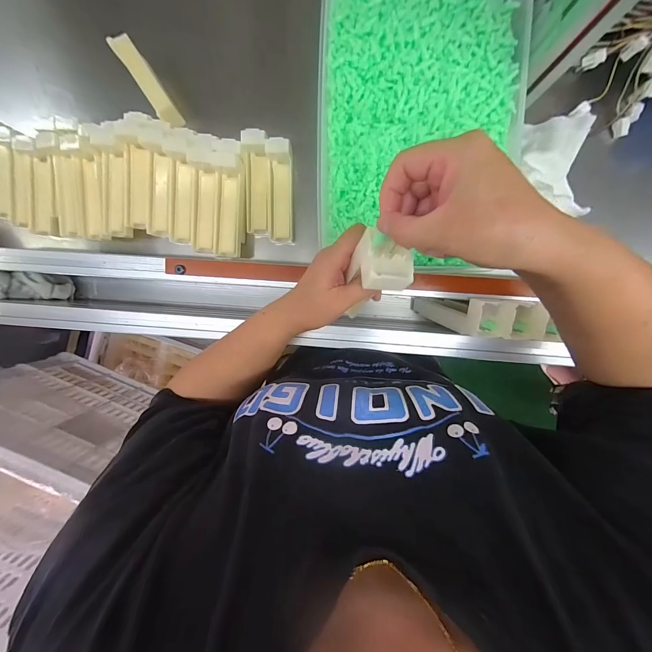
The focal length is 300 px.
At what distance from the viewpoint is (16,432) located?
455mm

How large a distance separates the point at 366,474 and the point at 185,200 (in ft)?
1.477

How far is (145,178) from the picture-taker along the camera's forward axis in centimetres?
45.7

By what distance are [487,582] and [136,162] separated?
2.007 ft

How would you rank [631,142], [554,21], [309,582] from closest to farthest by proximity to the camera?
[309,582] < [554,21] < [631,142]

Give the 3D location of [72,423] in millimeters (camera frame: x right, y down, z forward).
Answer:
(-426, 164, 509)

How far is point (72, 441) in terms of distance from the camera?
0.485 metres

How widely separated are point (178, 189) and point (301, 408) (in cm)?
39.5

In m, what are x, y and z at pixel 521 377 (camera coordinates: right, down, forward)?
(0.730, 0.191, 1.129)

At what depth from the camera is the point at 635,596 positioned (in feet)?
0.463

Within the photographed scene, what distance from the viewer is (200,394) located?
319 mm

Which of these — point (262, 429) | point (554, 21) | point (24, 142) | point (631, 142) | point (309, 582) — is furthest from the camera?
point (631, 142)

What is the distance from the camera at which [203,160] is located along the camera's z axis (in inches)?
16.60

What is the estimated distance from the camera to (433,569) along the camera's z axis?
0.173m

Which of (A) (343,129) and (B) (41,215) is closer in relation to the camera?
(A) (343,129)

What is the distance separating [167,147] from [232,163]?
3.63 inches

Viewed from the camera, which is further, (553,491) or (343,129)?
(343,129)

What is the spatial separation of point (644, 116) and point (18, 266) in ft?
3.217

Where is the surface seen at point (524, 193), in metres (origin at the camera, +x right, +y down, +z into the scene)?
(0.110, -0.074, 0.168)

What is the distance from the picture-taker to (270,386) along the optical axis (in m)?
0.296

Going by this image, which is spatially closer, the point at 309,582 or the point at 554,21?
the point at 309,582

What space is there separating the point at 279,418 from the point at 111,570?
12.8 cm

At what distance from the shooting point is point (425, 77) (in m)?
0.374
